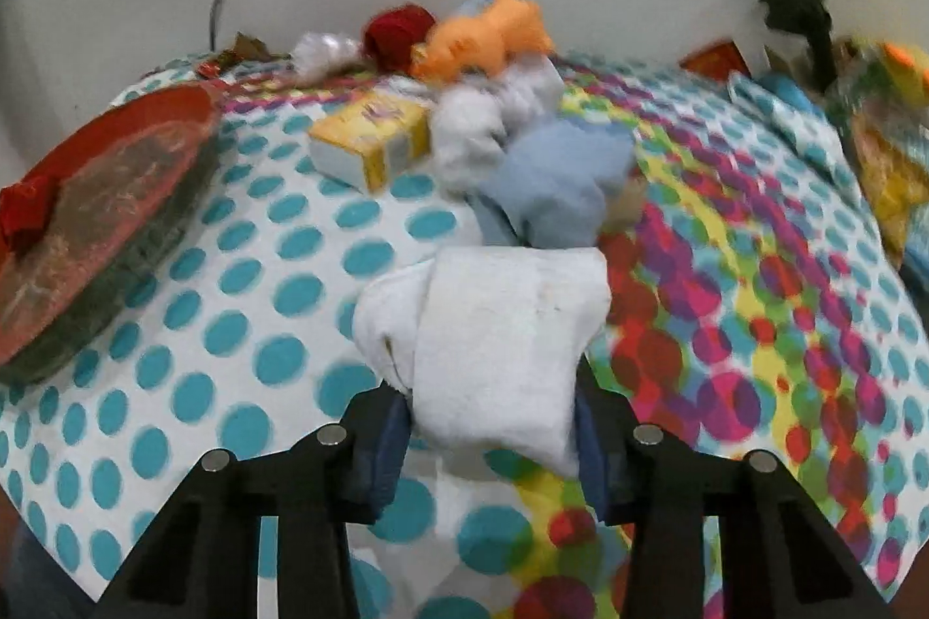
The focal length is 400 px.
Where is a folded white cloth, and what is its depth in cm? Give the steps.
Position in the image: (504, 328)
Opposite edges: (352, 319), (578, 362)
Apparent size = sqrt((578 - 352)^2 + (362 - 319)^2) = 230 px
Actual size ≈ 6.3 cm
Distance from the camera = focal length * actual size / apparent size = 400 * 6.3 / 230 = 11.0 cm
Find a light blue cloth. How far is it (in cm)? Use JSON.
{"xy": [556, 185], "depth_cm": 15.4}
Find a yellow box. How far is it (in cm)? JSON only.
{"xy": [373, 132], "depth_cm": 21.1}
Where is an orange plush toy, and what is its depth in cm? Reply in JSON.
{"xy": [484, 34], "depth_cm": 20.3}
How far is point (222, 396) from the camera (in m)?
0.13
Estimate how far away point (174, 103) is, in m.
0.28
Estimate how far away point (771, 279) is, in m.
0.18
